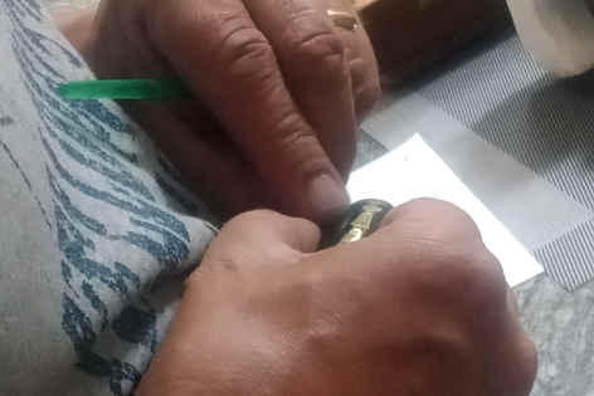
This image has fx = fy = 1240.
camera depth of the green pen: 527 millimetres.
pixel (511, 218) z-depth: 709 millimetres.
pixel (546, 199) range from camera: 718 millimetres.
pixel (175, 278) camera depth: 458 millimetres.
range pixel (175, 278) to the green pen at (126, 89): 106 millimetres.
